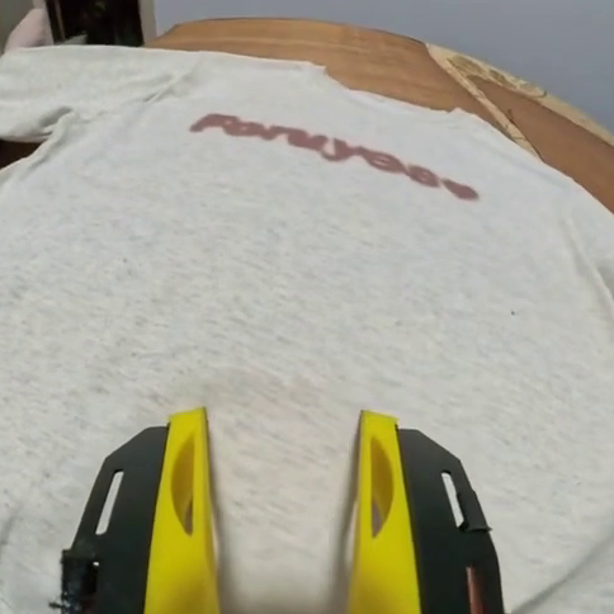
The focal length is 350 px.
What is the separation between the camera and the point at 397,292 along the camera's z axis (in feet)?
0.889

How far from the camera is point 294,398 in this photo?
0.204 m

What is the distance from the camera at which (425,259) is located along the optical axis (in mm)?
301

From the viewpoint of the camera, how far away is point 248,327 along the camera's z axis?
234 millimetres

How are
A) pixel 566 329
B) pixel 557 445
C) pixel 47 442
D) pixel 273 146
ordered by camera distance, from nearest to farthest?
pixel 47 442 → pixel 557 445 → pixel 566 329 → pixel 273 146

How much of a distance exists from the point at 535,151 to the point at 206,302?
0.685 meters

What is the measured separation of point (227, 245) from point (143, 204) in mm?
107

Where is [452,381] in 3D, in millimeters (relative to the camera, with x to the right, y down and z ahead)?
(99, 45, 225)

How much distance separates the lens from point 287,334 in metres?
0.234

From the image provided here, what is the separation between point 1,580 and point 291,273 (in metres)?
0.276

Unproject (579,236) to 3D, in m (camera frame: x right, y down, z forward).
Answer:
(0.318, -0.109, 0.362)

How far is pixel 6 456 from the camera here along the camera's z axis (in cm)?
15.0

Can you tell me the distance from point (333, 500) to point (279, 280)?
159mm

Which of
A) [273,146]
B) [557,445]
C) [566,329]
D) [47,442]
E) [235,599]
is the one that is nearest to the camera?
[235,599]

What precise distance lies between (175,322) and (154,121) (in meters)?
0.346

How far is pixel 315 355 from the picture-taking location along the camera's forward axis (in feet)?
0.740

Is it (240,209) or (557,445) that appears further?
(240,209)

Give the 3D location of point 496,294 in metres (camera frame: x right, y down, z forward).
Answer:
(0.161, -0.019, 0.287)

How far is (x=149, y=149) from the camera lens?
384mm

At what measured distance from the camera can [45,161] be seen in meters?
0.380

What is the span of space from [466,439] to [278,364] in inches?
5.04

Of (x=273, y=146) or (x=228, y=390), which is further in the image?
(x=273, y=146)

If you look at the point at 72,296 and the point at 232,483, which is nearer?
the point at 232,483
